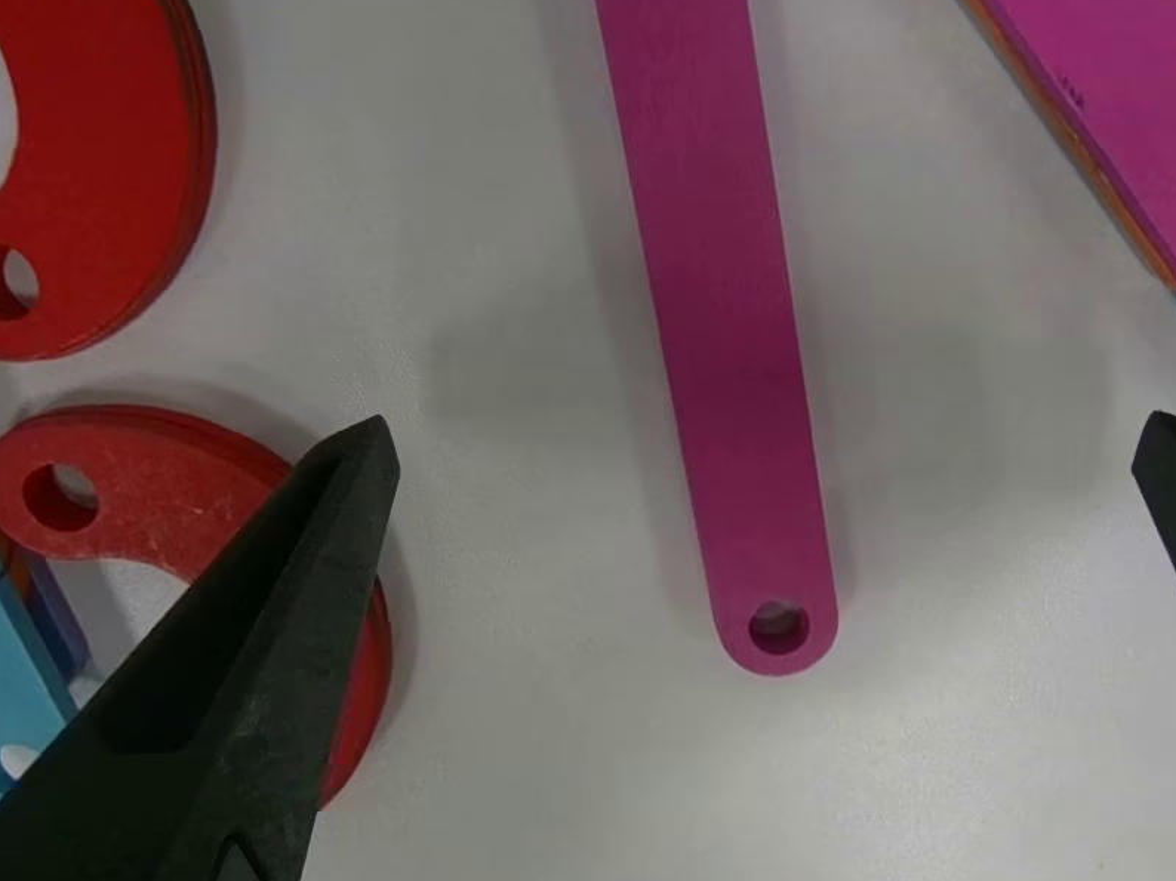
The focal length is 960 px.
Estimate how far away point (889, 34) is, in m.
0.12
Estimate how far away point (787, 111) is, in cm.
12.5
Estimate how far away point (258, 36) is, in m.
0.12
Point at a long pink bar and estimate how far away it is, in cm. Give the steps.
Pixel: (719, 390)
Edges: (658, 321), (791, 299)
Size in the image = √((791 − 658)² + (321 − 299)²) = 135 px
True size ≈ 1.8 cm
Depth = focal length × true size ÷ size in the image = 960 × 1.8 ÷ 135 = 12.8 cm
